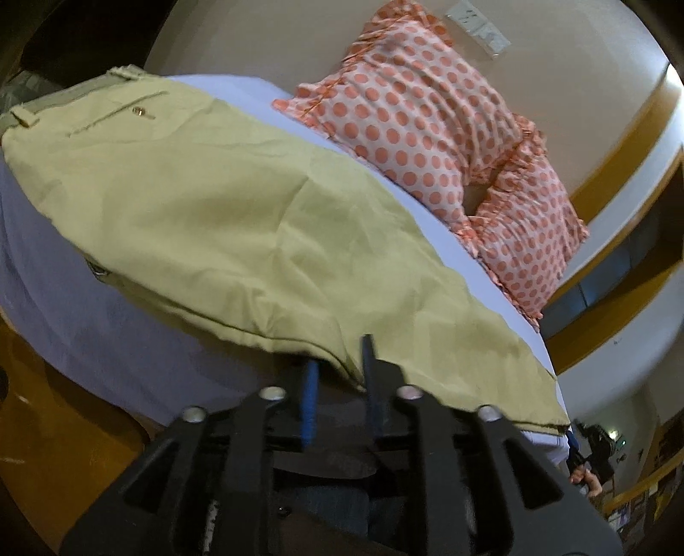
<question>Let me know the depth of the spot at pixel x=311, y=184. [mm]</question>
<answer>180 mm</answer>
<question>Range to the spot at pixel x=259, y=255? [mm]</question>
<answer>125 mm</answer>
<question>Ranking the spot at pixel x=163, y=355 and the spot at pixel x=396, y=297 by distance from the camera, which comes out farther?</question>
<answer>the spot at pixel x=396, y=297</answer>
